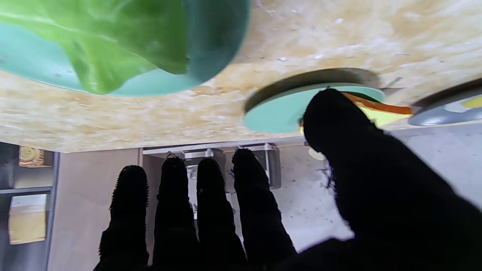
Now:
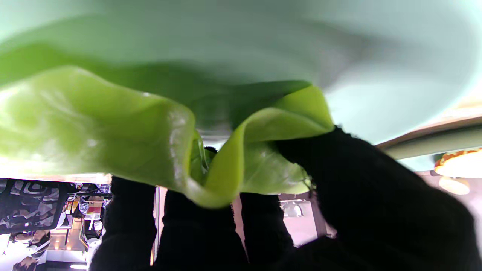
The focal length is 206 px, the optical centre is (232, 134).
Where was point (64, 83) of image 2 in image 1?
out of view
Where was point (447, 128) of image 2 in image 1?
[299, 82]
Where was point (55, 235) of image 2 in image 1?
out of view
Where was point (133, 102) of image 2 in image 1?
out of view
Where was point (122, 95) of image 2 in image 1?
out of view
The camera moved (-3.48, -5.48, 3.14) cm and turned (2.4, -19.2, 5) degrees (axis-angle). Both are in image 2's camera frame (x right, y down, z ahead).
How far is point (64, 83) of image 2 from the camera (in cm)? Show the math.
Match in image 1: out of view, so can't triangulate
Depth by eye ≈ 6.4 cm
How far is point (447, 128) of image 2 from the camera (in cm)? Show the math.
Match in image 1: (299, 82)
Lens distortion: too large to triangulate
Depth by eye ≈ 16.9 cm
